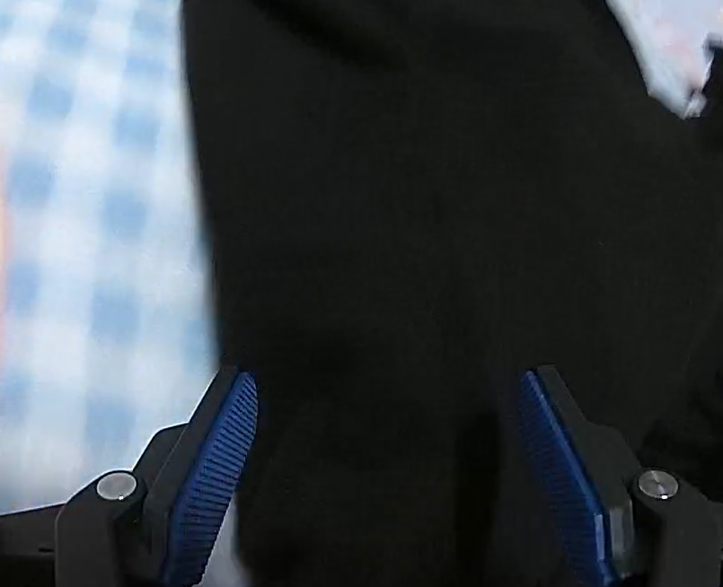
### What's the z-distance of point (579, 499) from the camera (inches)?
3.0 inches

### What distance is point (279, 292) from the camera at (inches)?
6.1 inches

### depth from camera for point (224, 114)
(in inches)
6.8 inches

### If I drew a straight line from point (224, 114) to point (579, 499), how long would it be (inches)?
6.1 inches

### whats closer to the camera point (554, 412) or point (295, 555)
point (554, 412)

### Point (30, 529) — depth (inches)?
2.5 inches

